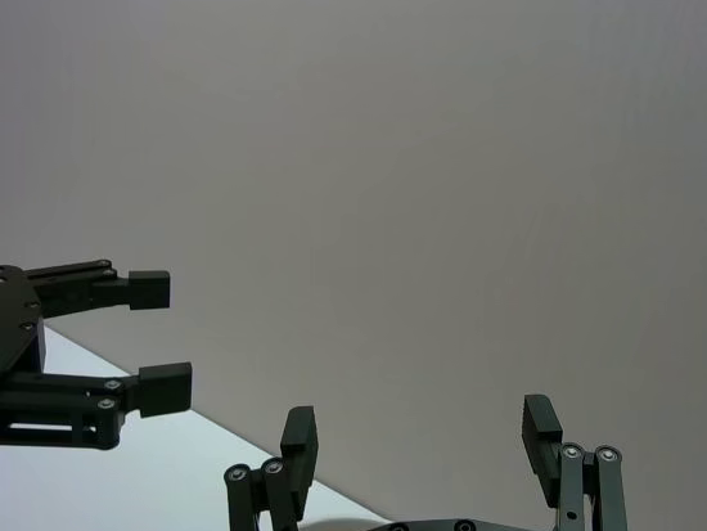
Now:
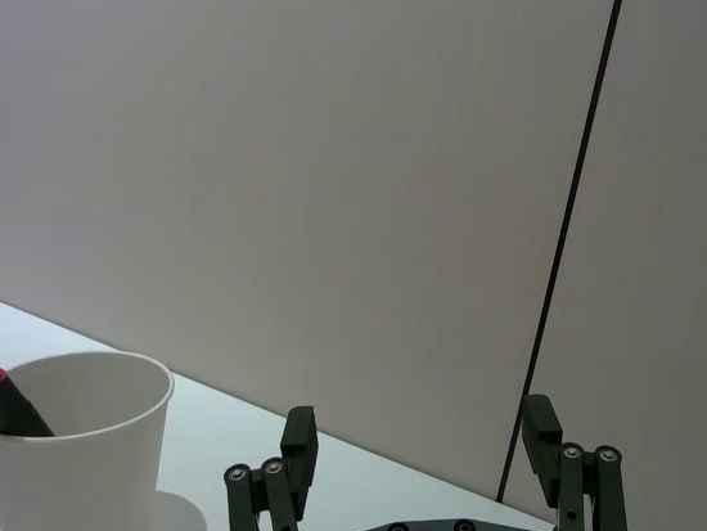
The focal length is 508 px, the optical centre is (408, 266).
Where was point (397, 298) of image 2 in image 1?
[689, 448]
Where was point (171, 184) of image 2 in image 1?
[368, 267]
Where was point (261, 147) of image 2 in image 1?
[502, 233]
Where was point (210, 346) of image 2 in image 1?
[387, 466]
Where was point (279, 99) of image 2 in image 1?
[538, 177]
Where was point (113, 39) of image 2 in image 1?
[323, 100]
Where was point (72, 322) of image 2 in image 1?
[213, 410]
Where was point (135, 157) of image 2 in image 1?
[326, 232]
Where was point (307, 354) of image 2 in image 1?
[531, 499]
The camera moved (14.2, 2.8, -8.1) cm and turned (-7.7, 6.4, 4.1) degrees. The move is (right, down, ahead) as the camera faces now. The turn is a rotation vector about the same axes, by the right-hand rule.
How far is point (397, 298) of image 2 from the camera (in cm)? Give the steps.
Same point in image 1: (689, 448)
Lens distortion: small
With the camera's turn undone = (689, 448) rotated by (7.7, -6.4, -4.1) degrees = (620, 350)
Parallax in x = 620 − 397 = 223 px
Pixels from centre = 620 − 408 = 212 px
Depth = (focal length × move right − pixels from centre × move ahead) / parallax = (508 × 14.2 − 212 × (-8.1)) / 223 = (7213.6 − (-1717.2)) / 223 = 8930.8 / 223 = 40.0 cm
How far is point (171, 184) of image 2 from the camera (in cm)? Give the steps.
Same point in image 1: (368, 267)
Lens distortion: small
With the camera's turn undone = (368, 267) rotated by (7.7, -6.4, -4.1) degrees = (307, 203)
Parallax in x = 307 − 171 = 136 px
Pixels from centre = 307 − 408 = -101 px
Depth = (focal length × move right − pixels from centre × move ahead) / parallax = (508 × 14.2 − (-101) × (-8.1)) / 136 = (7213.6 − 818.1) / 136 = 6395.5 / 136 = 47.0 cm
